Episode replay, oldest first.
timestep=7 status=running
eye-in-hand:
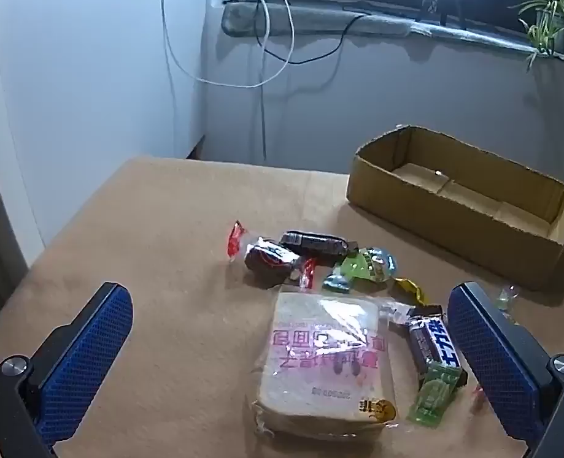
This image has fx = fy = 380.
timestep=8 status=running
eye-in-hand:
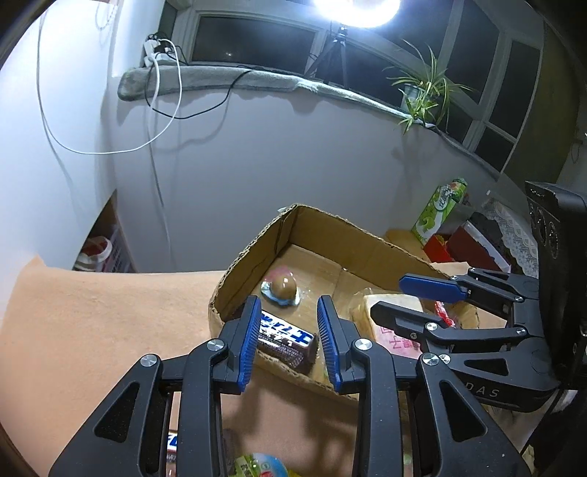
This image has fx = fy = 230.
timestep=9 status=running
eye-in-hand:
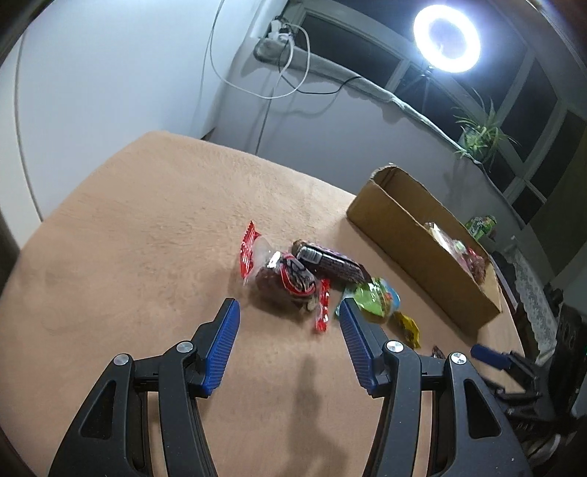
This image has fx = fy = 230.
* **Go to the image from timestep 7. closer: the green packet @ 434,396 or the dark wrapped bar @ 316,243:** green packet
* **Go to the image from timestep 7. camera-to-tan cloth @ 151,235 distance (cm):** 37.4
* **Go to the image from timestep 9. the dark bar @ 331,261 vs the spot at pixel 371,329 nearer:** spot at pixel 371,329
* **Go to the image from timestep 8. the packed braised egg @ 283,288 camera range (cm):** 21.6
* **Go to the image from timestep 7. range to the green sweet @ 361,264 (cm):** 33.7
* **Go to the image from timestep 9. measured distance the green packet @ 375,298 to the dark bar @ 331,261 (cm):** 5.3
